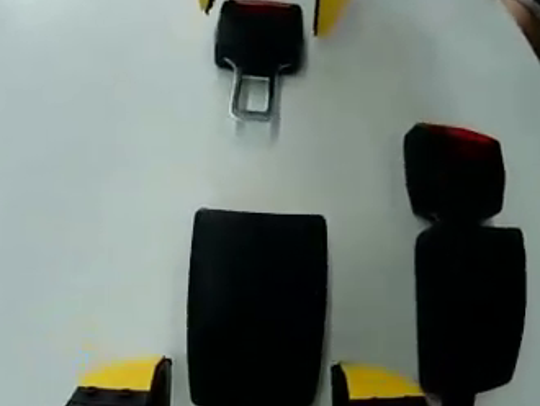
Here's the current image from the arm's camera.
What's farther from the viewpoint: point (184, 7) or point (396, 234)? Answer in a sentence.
I think point (184, 7).
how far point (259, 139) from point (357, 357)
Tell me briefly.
Best guess: 0.113 meters.
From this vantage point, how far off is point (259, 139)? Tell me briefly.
About 0.171 meters from the camera.
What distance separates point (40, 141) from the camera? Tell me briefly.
About 0.159 meters.
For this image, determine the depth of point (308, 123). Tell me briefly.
0.177 meters.
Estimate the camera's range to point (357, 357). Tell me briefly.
Around 0.136 meters.
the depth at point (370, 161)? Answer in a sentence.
It's roughly 0.172 meters from the lens.
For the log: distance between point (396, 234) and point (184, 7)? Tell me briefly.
Roughly 0.197 meters.
